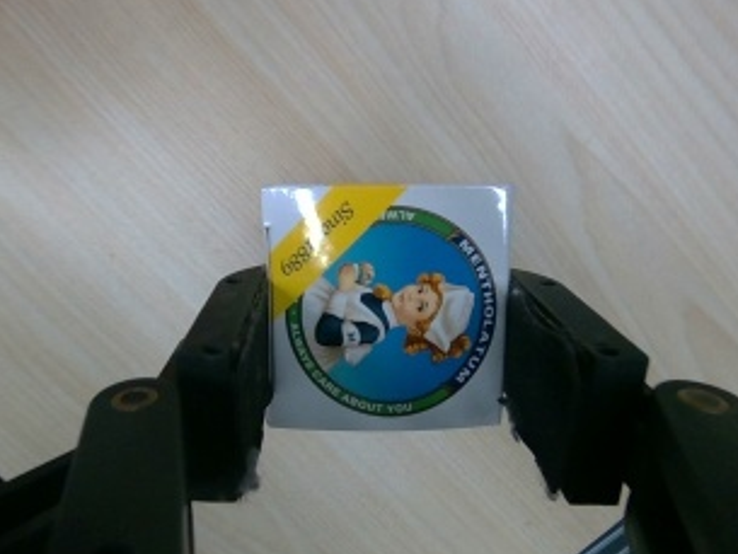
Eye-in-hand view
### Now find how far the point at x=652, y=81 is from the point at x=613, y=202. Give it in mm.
approximately 45 mm

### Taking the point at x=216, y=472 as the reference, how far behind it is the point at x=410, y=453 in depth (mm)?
approximately 140 mm

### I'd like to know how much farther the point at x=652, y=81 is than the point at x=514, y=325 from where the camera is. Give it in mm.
approximately 105 mm

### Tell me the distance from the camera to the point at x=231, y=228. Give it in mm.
approximately 194 mm

